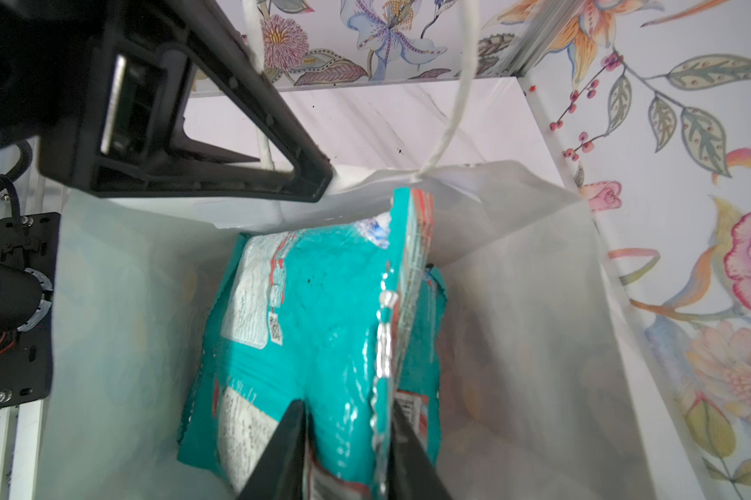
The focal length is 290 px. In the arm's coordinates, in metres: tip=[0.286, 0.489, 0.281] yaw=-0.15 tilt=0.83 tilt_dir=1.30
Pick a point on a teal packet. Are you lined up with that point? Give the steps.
Teal packet: at (331, 317)
Where the gripper would land, going straight down: (337, 413)
Gap right in the picture ≈ -0.003 m
Gap up in the picture ≈ 0.028 m
Picture right, in the arm's axes = (cos(yaw), sin(yaw)) = (cos(-0.15), sin(-0.15)) = (0.989, -0.149)
Picture up, in the arm's axes = (-sin(yaw), cos(yaw)) = (0.149, 0.989)
Move = gap right × picture right + gap up × picture up = -0.003 × (0.989, -0.149) + 0.028 × (0.149, 0.989) = (0.001, 0.028) m
Goal = tip + move = (0.286, 0.489) + (0.001, 0.028) = (0.287, 0.517) m
Length of the move = √(0.001² + 0.028²) = 0.028 m
Lined up (within 0.02 m)? 0.028 ≥ 0.02, so no
